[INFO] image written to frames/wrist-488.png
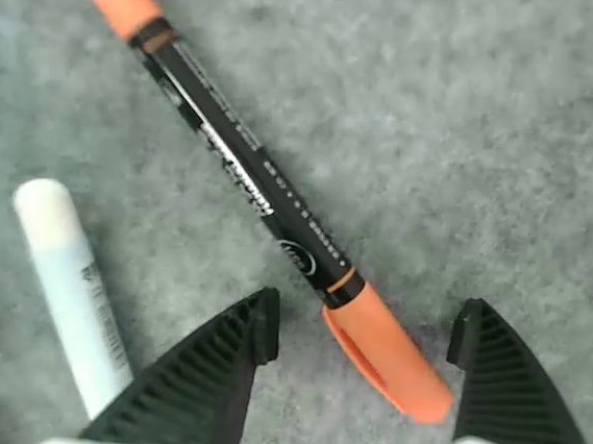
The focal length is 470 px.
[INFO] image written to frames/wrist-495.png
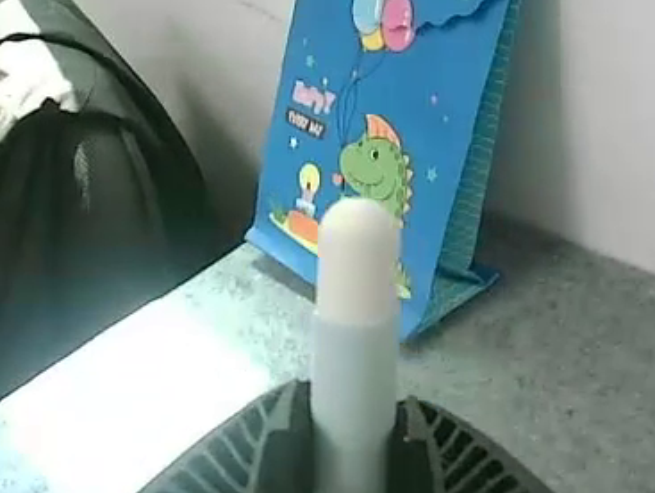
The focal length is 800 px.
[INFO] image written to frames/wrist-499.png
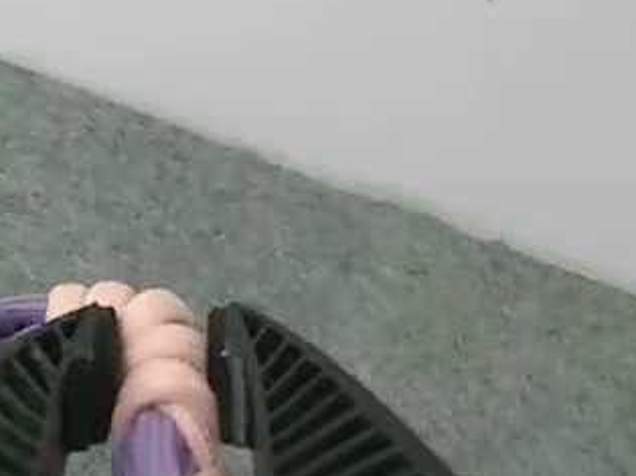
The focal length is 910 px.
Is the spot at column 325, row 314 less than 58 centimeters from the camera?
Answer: yep
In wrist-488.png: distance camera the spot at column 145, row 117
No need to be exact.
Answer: 11 centimeters
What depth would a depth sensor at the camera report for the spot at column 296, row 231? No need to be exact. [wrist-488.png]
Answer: 11 centimeters
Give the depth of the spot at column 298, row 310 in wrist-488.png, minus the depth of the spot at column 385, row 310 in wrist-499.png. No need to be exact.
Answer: -30 centimeters
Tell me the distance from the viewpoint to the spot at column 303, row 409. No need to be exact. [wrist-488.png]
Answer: 13 centimeters
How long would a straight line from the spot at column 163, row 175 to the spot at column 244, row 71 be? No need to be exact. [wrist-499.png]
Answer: 7 centimeters
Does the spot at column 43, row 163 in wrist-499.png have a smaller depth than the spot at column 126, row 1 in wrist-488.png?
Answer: nope
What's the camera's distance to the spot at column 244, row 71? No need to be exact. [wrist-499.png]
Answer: 45 centimeters
